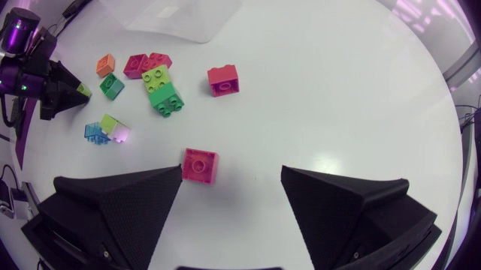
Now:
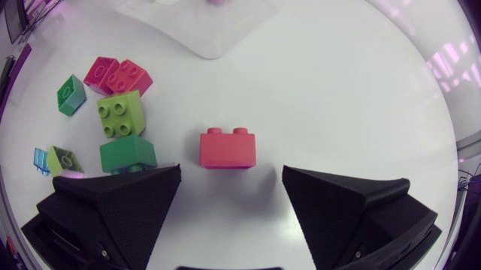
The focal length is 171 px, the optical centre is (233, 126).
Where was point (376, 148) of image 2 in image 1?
[331, 68]
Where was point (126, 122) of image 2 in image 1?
[163, 80]
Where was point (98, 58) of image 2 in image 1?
[130, 57]
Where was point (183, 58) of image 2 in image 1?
[188, 45]
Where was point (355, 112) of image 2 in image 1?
[306, 50]
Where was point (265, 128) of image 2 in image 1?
[245, 68]
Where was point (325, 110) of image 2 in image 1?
[282, 52]
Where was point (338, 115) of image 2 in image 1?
[293, 53]
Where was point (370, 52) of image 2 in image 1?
[319, 10]
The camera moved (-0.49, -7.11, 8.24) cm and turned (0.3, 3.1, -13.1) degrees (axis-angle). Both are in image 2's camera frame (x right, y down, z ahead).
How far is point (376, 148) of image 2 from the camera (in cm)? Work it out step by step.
Match in image 1: (331, 68)
Lens distortion: too large to triangulate
Estimated depth ≈ 13.1 cm
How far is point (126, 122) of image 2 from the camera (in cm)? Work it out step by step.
Match in image 1: (163, 80)
Lens distortion: too large to triangulate
Estimated depth ≈ 10.4 cm
